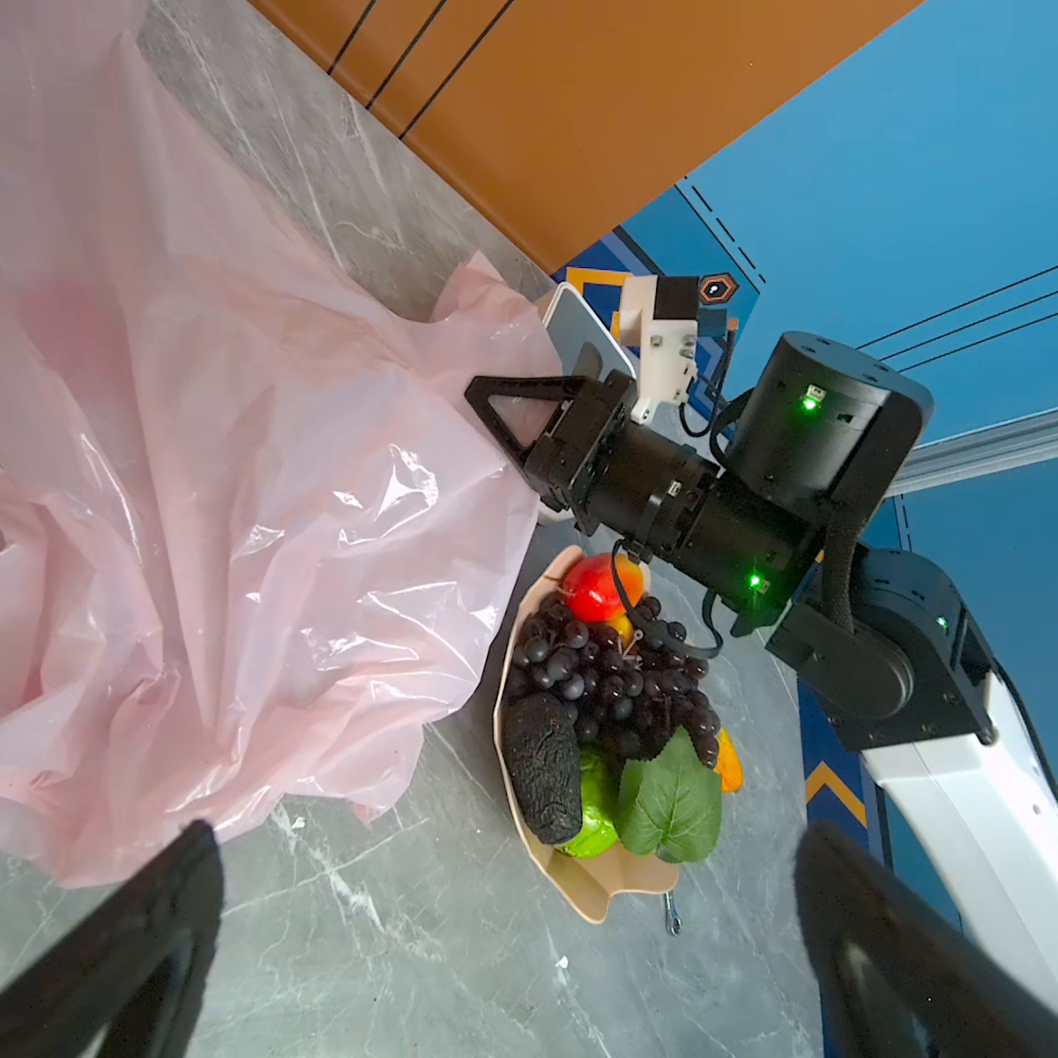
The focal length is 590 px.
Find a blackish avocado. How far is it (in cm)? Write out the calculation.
Pixel: (542, 751)
Edge pixels: (511, 778), (579, 760)
Apparent size = √((579 − 511)² + (778 − 760)²) = 70 px
Physical size ≈ 4.6 cm
Depth = focal length × physical size / apparent size = 590 × 4.6 / 70 = 38.8 cm
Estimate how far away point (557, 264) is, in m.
0.649
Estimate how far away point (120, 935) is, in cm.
7.0
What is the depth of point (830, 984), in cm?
8.5
